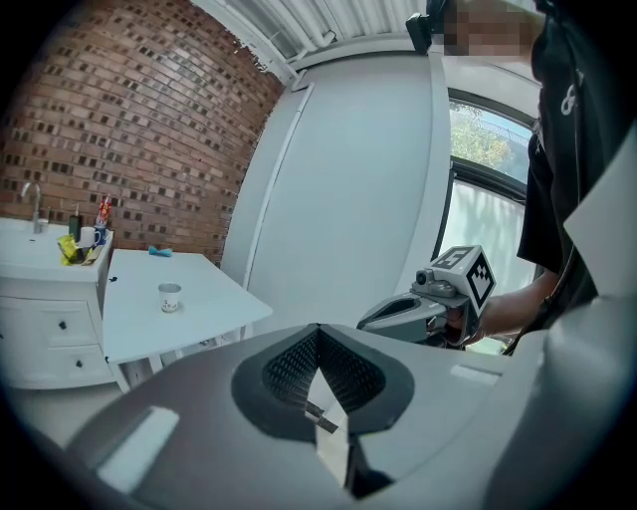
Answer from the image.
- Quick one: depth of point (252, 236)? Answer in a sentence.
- Point (252, 236) is at a depth of 1020 millimetres.
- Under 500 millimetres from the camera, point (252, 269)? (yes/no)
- No.
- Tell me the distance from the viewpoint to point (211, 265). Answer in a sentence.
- Point (211, 265) lies at roughly 839 millimetres from the camera.
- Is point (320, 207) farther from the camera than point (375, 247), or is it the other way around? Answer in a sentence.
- Checking point (320, 207) against point (375, 247), the farther from the camera turns out to be point (320, 207).
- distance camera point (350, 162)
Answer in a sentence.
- In camera coordinates, point (350, 162) has a depth of 728 millimetres.
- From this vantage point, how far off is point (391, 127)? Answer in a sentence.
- Relative to the camera, point (391, 127) sits at a depth of 629 millimetres.
